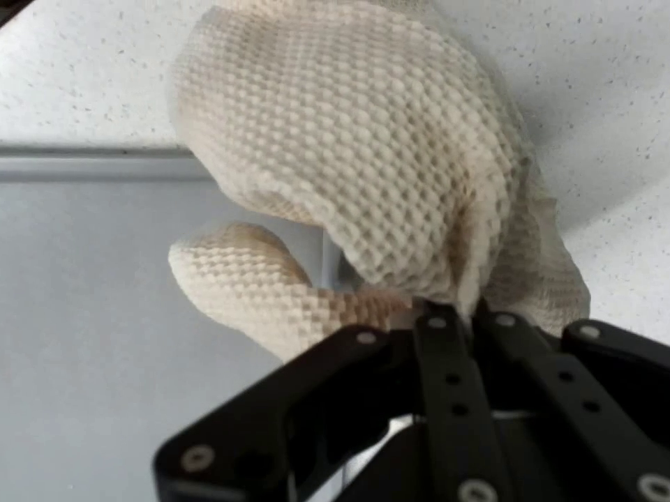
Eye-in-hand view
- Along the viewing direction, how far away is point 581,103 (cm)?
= 32.5
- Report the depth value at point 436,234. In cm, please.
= 14.0
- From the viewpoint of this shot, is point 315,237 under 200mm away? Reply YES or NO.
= NO
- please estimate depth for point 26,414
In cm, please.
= 37.8
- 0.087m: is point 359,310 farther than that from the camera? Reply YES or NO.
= YES
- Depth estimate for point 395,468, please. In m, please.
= 0.084
